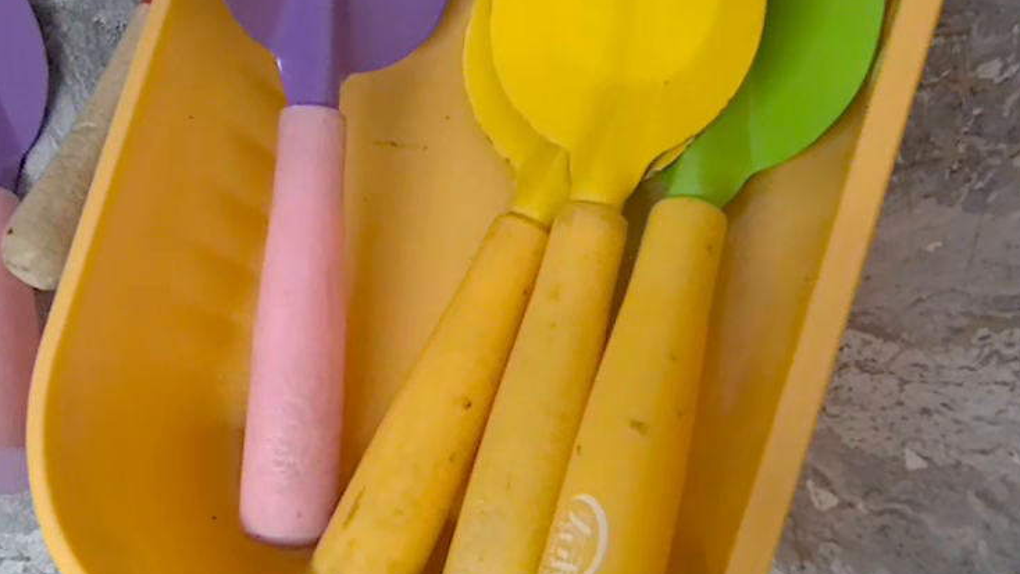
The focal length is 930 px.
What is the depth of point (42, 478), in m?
0.22
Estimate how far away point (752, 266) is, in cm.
21.4
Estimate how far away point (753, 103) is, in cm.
21.2
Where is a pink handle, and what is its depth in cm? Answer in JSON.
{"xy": [295, 391], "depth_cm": 23.3}
